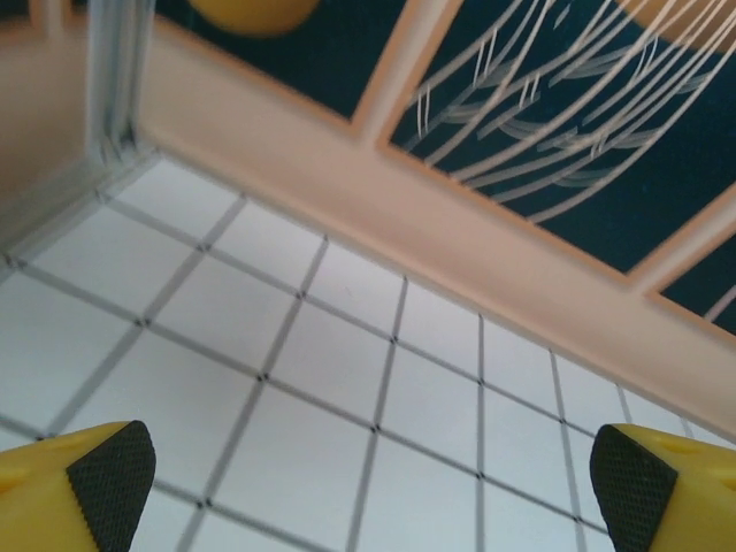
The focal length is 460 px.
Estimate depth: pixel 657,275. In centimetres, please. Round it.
50 cm
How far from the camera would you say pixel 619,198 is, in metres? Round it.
0.46 m
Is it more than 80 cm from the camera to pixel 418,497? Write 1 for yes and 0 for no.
0
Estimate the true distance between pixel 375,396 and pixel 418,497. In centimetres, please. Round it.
9 cm
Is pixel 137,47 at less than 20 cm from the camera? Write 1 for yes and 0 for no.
0
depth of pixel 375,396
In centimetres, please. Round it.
39 cm
